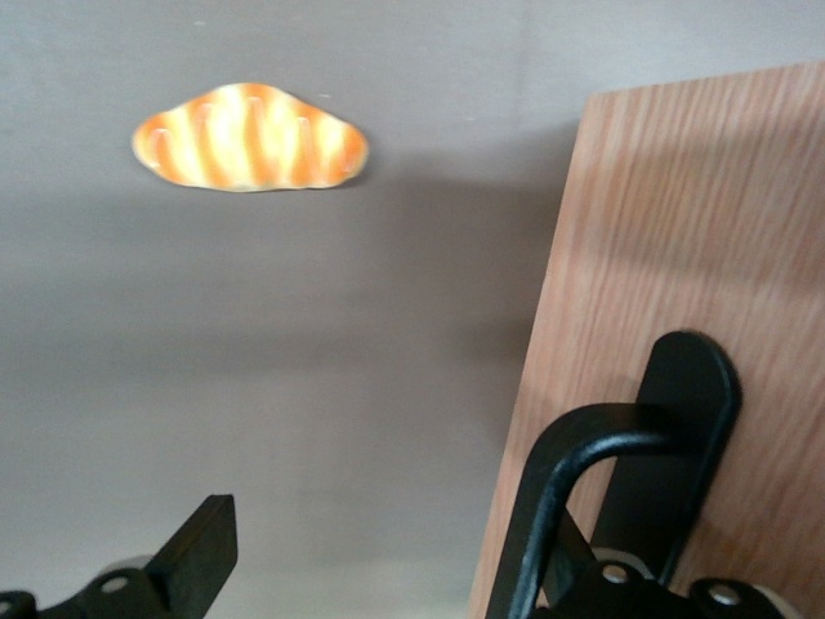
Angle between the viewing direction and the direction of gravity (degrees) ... 21
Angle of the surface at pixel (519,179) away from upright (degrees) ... 90
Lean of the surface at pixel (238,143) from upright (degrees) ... 88
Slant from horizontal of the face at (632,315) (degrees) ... 85
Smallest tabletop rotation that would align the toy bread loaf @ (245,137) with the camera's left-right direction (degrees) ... 1
